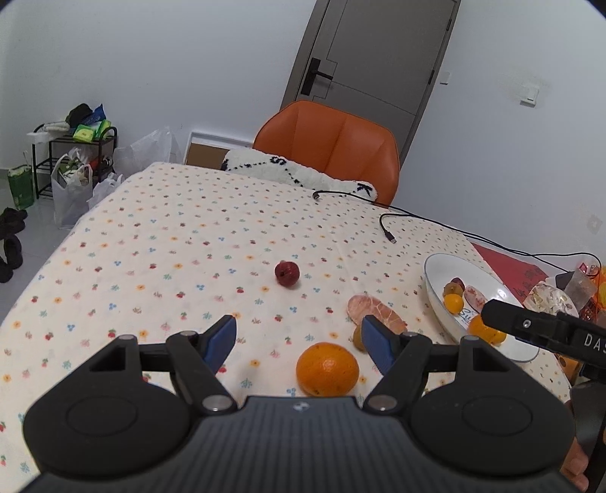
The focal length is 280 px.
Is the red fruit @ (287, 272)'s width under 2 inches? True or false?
True.
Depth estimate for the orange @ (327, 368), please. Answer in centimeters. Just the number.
17.0
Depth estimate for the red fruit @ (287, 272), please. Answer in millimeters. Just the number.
271
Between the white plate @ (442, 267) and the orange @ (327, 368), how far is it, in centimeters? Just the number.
27.2
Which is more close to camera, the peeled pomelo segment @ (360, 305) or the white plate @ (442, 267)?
peeled pomelo segment
